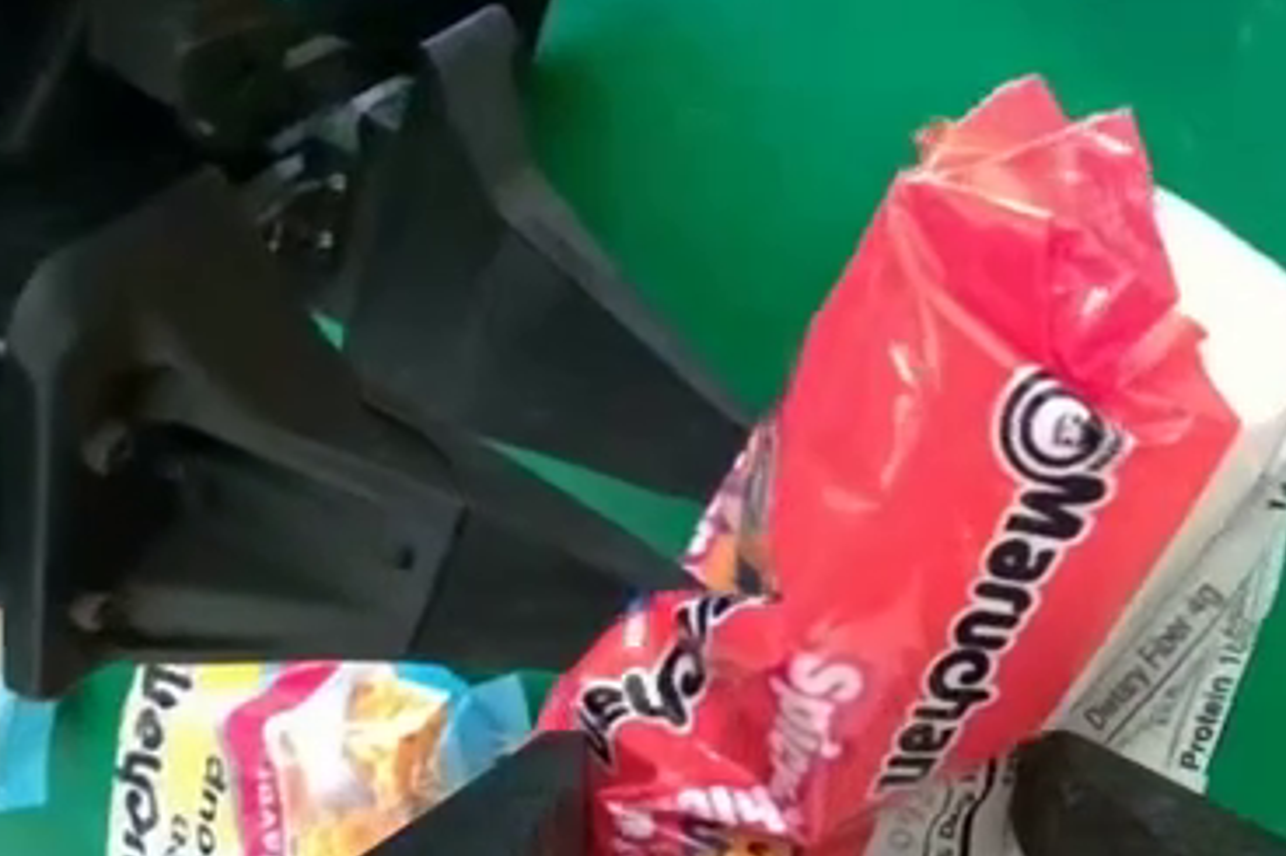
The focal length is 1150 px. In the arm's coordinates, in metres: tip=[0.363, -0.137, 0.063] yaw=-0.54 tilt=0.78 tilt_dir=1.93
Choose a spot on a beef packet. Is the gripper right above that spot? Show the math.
Beef packet: pixel (994, 532)
Spot straight below the gripper: (837, 797)
Offset right in the image ≈ 0.022 m
Offset up in the image ≈ 0.021 m
Image right, in the arm's axes = (cos(yaw), sin(yaw)) = (cos(-0.54), sin(-0.54)) = (0.858, -0.514)
Image up, in the arm's axes = (-sin(yaw), cos(yaw)) = (0.514, 0.858)
Move = offset right × image right + offset up × image up = 0.022 × (0.858, -0.514) + 0.021 × (0.514, 0.858) = (0.030, 0.007) m
Target = tip + move = (0.363, -0.137) + (0.030, 0.007) = (0.393, -0.130) m
Length of the move = √(0.030² + 0.007²) = 0.031 m
Lined up (within 0.02 m)? 0.031 ≥ 0.02, so no
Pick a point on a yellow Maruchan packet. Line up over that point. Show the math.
Yellow Maruchan packet: pixel (288, 759)
Spot straight below the gripper: (837, 797)
Offset right in the image ≈ -0.143 m
Offset up in the image ≈ -0.001 m
Image right, in the arm's axes = (cos(yaw), sin(yaw)) = (cos(-0.54), sin(-0.54)) = (0.858, -0.514)
Image up, in the arm's axes = (-sin(yaw), cos(yaw)) = (0.514, 0.858)
Move = offset right × image right + offset up × image up = -0.143 × (0.858, -0.514) + (-0.001) × (0.514, 0.858) = (-0.123, 0.073) m
Target = tip + move = (0.363, -0.137) + (-0.123, 0.073) = (0.240, -0.064) m
Length of the move = √((-0.123)² + 0.073²) = 0.143 m
Lined up already (within 0.02 m)? 0.143 ≥ 0.02, so no
